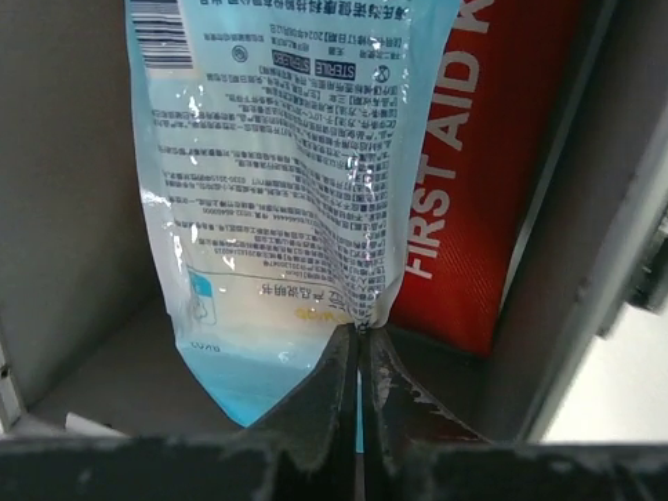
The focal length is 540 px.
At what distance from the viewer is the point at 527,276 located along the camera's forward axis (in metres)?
0.181

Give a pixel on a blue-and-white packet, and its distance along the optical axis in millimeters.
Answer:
(291, 140), 122 millimeters

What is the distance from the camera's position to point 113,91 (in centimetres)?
18.3

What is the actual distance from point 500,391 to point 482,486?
0.153 m

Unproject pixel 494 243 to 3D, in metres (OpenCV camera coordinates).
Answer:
(0.059, -0.003, 0.193)

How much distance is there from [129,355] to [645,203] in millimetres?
184

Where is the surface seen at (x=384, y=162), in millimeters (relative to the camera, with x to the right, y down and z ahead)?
(11, -19, 119)

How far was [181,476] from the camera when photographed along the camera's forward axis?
32mm

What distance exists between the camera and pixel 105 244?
7.91 inches

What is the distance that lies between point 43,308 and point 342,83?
12.9 cm

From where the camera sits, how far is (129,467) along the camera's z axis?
33 millimetres

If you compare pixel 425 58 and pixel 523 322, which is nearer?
pixel 425 58

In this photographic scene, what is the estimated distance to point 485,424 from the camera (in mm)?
187

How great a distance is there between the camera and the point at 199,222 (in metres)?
0.137

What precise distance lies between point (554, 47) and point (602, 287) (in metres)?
0.087

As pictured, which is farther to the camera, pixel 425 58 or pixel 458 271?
pixel 458 271

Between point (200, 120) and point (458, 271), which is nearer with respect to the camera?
point (200, 120)

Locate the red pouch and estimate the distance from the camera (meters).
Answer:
(498, 140), 0.172 meters

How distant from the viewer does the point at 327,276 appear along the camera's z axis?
13.8 centimetres
